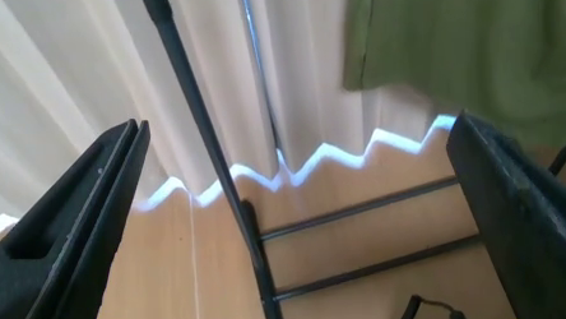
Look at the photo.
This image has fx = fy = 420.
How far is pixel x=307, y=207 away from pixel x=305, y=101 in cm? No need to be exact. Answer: Estimated: 34 centimeters.
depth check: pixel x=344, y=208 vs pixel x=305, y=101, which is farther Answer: Pixel x=344, y=208 is more distant.
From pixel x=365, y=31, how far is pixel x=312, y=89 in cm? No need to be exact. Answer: About 27 centimeters apart.
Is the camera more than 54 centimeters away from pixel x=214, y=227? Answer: Yes.
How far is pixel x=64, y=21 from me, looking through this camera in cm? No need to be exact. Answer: Looks like 66 centimeters.
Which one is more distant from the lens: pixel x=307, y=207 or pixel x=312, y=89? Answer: It's pixel x=307, y=207.
